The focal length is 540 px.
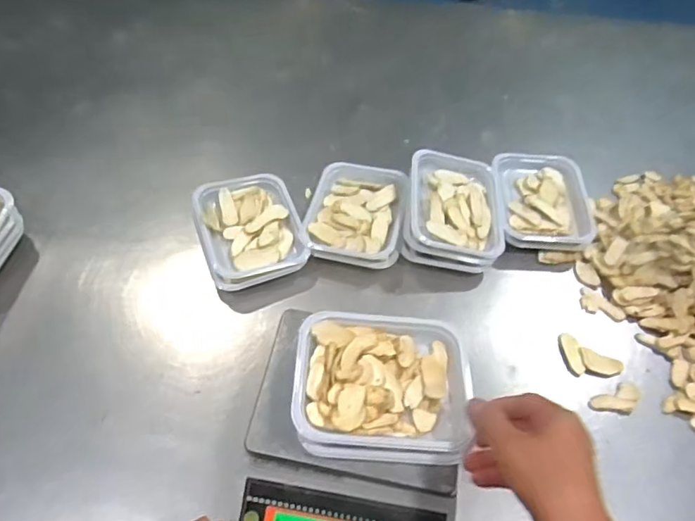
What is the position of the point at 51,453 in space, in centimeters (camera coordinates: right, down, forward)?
(-29.8, 19.4, 53.9)

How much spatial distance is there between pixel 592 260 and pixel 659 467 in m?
0.25

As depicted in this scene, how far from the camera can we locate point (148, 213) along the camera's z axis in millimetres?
724

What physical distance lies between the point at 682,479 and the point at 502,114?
1.755 feet

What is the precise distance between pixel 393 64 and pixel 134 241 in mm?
489

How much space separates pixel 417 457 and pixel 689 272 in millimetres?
415

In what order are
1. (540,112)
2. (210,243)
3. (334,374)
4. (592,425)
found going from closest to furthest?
(334,374) → (592,425) → (210,243) → (540,112)

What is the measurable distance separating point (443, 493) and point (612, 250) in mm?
399

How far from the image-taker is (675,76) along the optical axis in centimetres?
91.0

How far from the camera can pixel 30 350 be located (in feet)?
1.94

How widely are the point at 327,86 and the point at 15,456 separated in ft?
2.11

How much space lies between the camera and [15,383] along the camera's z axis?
572mm

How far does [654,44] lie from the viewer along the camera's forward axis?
0.94 m

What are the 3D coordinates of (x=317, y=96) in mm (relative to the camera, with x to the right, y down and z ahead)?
(-46, -258, 843)

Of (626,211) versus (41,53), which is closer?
(626,211)

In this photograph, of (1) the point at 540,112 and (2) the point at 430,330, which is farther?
(1) the point at 540,112

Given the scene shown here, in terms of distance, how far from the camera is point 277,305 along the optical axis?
636 mm

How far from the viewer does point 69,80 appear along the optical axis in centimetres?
84.8

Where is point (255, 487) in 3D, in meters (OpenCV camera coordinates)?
(-0.078, 0.195, 0.459)

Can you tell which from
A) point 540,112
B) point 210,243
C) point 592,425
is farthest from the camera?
point 540,112

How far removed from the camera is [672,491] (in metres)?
0.53

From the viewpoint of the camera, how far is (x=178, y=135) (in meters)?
0.80
